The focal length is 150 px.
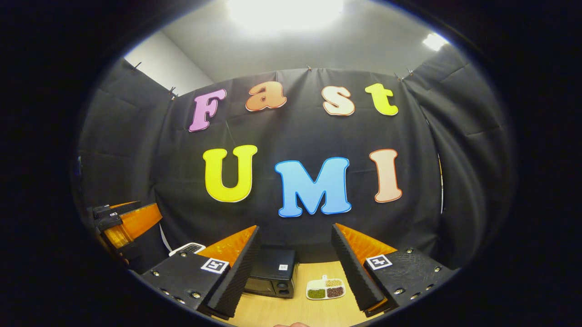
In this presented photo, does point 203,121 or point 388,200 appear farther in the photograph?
point 203,121

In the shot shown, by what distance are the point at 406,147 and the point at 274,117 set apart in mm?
798

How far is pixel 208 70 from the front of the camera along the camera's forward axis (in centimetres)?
159.4

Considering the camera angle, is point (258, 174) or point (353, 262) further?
point (258, 174)

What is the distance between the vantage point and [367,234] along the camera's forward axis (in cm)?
60.6

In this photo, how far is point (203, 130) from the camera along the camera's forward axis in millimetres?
716

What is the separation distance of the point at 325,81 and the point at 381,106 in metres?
0.413

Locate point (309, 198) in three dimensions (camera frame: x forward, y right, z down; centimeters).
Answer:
(66.6, 8.4, 17.0)

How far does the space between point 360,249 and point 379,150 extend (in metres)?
0.743

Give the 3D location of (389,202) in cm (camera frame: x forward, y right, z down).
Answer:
(62.2, 51.2, 21.5)

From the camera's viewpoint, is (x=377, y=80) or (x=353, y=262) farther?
(x=377, y=80)

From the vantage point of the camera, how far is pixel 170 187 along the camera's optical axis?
0.605 metres

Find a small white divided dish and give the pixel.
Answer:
[325, 289]

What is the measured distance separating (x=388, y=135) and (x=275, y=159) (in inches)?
25.59

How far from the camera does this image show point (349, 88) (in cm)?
77.3

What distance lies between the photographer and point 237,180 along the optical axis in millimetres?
698

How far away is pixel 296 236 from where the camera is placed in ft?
2.117

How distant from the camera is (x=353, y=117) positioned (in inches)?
28.53
